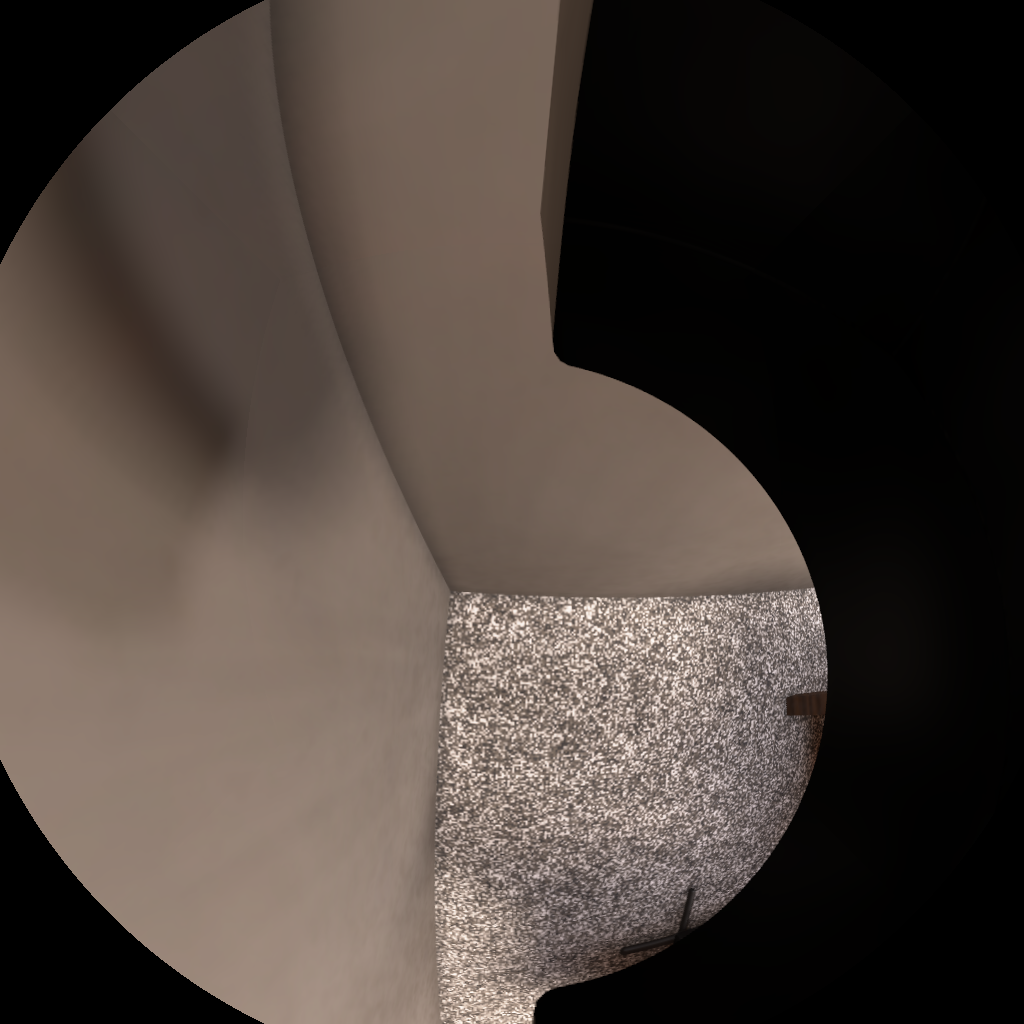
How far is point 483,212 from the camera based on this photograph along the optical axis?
152mm

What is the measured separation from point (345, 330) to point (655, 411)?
28.8 cm

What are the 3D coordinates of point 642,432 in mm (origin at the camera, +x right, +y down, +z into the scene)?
(135, -82, 330)

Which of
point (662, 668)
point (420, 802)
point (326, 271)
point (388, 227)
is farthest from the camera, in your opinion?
point (662, 668)

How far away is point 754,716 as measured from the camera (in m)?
0.777

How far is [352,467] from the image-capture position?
299 mm

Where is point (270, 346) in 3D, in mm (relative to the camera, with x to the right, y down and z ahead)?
(-145, -100, 153)

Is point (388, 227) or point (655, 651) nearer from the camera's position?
point (388, 227)

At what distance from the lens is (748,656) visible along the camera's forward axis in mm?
874

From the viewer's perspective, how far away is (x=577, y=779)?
0.719 meters

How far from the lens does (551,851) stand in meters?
0.608

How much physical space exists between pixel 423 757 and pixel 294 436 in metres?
0.690

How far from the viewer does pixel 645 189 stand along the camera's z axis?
2.8cm

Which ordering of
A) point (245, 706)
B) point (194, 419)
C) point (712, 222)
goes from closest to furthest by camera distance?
point (712, 222) < point (194, 419) < point (245, 706)

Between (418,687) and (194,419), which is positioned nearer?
(194,419)

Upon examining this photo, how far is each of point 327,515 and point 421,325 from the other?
0.558 feet

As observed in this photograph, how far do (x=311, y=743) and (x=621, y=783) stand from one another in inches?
35.17

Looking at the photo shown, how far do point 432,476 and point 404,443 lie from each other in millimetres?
70

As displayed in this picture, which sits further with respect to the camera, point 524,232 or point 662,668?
point 662,668

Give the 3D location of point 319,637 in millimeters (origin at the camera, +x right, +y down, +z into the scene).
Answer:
(-158, 103, 238)

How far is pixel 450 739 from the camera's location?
0.764 metres

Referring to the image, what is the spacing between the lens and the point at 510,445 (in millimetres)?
364

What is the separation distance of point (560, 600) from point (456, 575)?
12.88 inches
